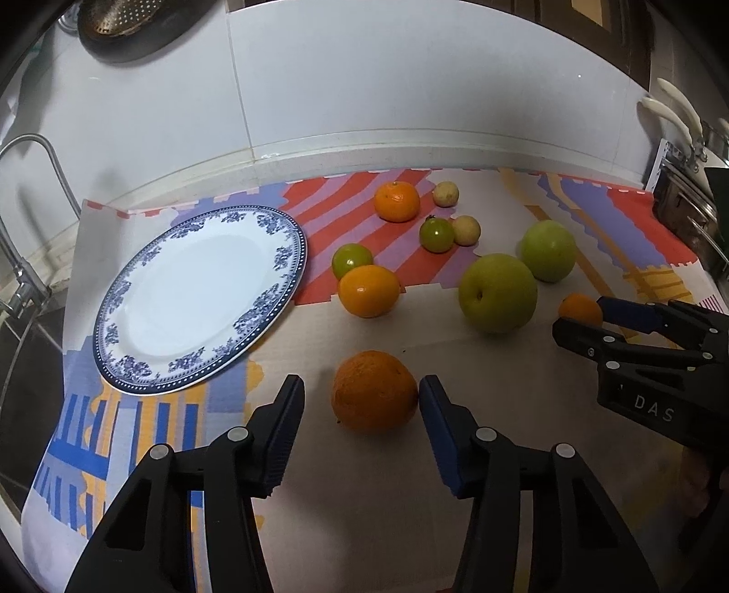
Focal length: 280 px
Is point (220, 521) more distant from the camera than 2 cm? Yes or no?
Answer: yes
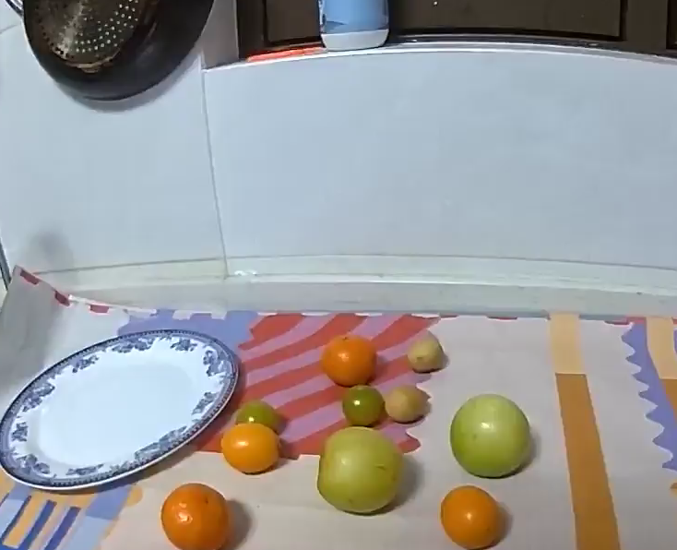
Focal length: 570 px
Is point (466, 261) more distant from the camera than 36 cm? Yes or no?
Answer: yes
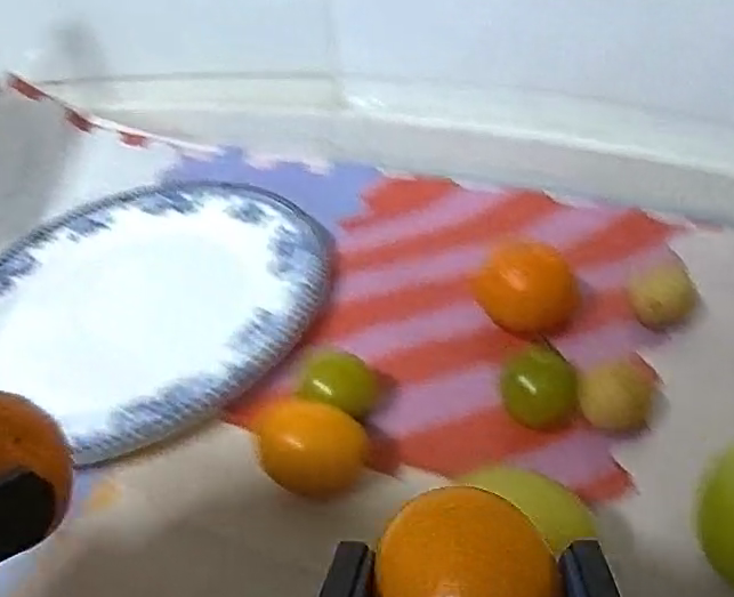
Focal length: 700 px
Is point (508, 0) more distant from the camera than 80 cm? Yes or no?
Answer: no
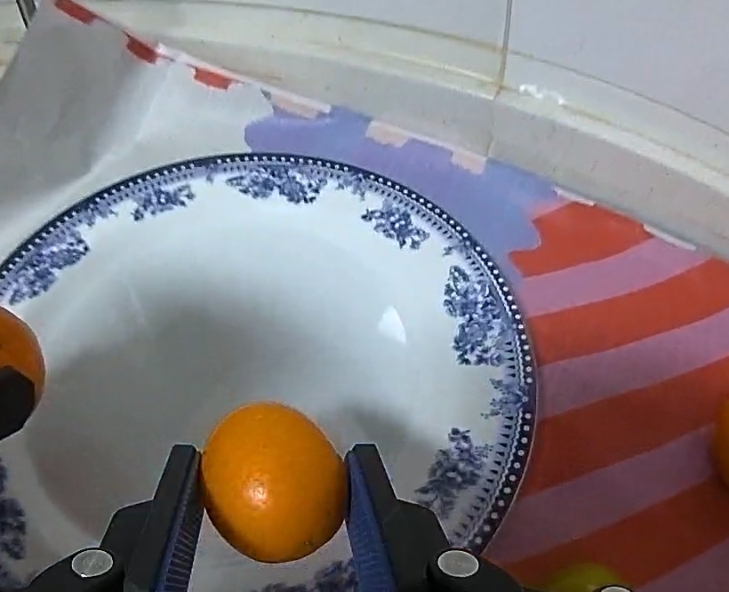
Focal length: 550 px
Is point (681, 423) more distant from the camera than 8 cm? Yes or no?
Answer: yes
